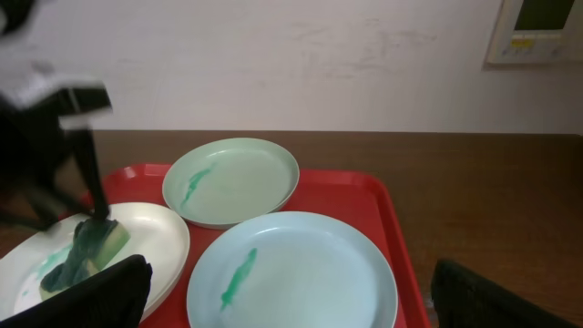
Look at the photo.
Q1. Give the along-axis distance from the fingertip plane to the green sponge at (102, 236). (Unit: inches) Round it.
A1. Roughly 7 in

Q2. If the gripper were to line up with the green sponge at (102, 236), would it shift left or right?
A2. Left

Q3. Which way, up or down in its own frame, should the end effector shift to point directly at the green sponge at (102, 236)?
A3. Down

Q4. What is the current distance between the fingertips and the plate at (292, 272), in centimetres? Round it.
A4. Roughly 22 cm

